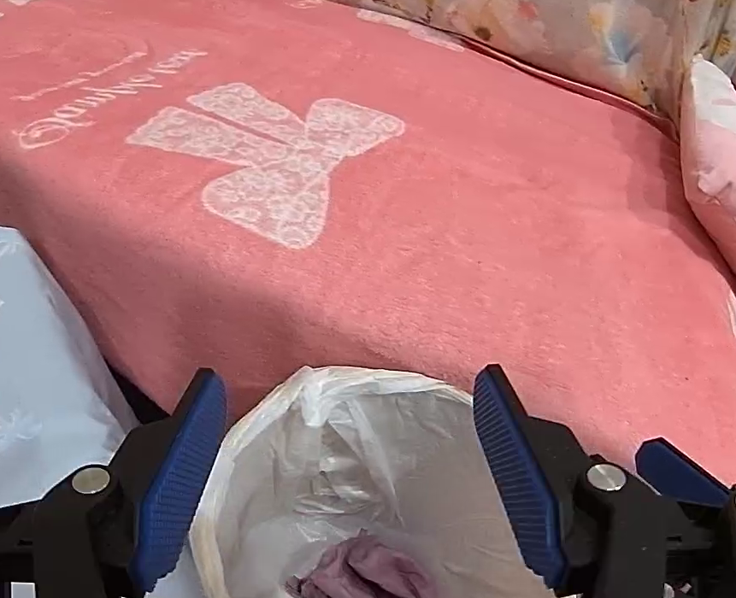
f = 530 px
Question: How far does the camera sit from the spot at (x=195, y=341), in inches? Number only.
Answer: 17.2

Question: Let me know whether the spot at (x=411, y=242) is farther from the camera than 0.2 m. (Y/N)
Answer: Y.

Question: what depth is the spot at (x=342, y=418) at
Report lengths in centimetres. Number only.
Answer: 38.0

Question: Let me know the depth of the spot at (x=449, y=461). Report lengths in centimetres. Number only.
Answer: 41.8

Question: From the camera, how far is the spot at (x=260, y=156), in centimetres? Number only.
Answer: 47.4

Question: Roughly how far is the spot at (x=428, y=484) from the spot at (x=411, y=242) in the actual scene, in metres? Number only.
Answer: 0.215

